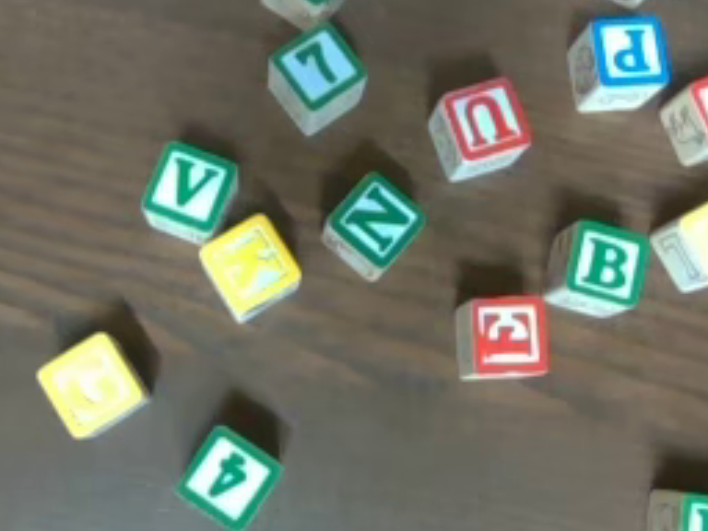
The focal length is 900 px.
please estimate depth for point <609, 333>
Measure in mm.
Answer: approx. 390 mm
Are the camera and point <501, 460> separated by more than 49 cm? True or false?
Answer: false
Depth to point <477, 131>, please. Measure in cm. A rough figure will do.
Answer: approx. 37 cm
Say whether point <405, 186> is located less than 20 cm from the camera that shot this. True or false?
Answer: false
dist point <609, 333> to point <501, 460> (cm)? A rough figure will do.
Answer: approx. 7 cm
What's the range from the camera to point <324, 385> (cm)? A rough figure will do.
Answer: approx. 37 cm
